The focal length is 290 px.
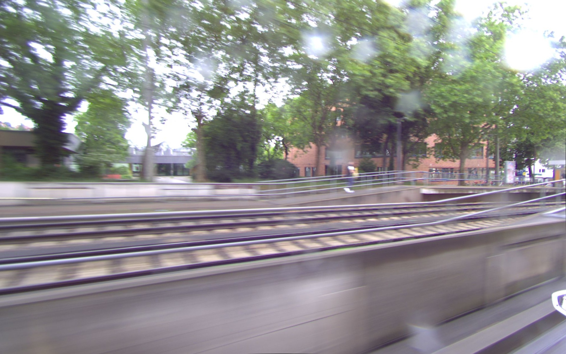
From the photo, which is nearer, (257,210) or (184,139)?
(257,210)

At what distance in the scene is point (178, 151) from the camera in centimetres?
7096

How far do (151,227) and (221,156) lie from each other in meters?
19.4

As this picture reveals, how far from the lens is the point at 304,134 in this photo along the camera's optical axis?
37479mm

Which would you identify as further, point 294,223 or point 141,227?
point 294,223

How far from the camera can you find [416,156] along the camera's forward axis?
37.3 meters

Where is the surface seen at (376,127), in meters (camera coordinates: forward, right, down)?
(25.45, 7.98, -4.37)

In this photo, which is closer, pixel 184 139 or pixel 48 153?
pixel 48 153

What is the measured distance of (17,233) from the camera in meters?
6.08

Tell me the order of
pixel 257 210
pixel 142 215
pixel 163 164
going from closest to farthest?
pixel 142 215, pixel 257 210, pixel 163 164

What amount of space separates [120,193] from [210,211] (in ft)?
12.3

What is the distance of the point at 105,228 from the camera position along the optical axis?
6846 millimetres

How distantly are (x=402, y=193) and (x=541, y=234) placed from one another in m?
12.9

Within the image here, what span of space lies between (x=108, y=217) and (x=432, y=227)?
10026 millimetres

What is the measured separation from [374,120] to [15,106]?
27387 mm

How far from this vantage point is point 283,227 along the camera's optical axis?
8.56 metres

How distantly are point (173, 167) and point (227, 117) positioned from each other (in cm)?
3906

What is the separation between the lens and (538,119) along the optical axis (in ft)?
85.9

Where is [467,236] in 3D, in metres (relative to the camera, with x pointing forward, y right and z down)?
(6.47, 4.07, 1.23)

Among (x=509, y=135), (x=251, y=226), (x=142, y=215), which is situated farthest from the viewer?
(x=509, y=135)

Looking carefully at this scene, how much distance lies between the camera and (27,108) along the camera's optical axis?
18.7 metres

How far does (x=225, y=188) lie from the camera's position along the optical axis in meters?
13.1

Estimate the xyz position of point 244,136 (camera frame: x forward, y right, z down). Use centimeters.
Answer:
(2569, -361, -363)
